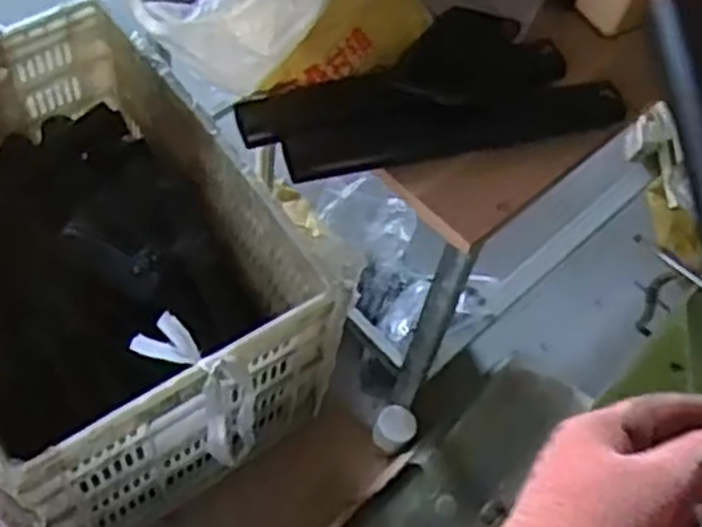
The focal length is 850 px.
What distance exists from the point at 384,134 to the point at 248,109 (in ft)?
0.413

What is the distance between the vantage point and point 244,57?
70.6 centimetres

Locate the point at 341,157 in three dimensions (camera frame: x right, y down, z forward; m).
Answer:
(-0.009, -0.096, 0.772)

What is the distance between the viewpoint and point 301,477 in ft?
4.458

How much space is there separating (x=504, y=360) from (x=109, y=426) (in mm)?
761

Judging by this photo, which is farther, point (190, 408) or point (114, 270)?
point (114, 270)

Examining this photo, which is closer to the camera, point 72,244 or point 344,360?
point 72,244

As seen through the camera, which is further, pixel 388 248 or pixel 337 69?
pixel 388 248

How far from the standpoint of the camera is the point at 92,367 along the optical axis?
53.28 inches

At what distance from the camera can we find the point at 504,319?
4.858 feet

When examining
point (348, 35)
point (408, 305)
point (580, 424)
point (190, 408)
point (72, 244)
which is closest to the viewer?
point (580, 424)

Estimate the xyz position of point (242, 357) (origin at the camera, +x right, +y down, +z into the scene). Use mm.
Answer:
(-136, 118, 1061)

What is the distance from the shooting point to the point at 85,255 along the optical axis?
1.294 metres

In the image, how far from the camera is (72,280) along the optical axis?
4.278ft

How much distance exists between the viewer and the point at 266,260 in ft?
4.047

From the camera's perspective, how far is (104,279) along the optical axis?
1.317 meters

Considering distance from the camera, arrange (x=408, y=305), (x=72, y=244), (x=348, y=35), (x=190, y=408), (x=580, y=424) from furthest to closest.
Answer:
1. (x=408, y=305)
2. (x=72, y=244)
3. (x=190, y=408)
4. (x=348, y=35)
5. (x=580, y=424)

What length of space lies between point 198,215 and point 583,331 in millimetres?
736

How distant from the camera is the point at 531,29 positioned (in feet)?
3.021

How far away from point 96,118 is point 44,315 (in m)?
0.375

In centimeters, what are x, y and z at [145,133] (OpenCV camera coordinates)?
(-36.6, -23.2, 150.3)

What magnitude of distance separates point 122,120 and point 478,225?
916 mm

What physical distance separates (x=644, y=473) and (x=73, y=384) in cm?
118.3
